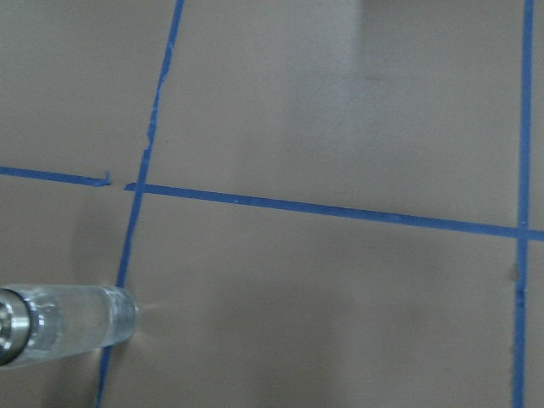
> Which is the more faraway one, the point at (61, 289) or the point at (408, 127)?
the point at (408, 127)
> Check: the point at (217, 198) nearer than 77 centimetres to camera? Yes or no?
yes
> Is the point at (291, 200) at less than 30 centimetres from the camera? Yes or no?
no
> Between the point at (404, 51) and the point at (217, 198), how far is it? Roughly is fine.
approximately 26 centimetres
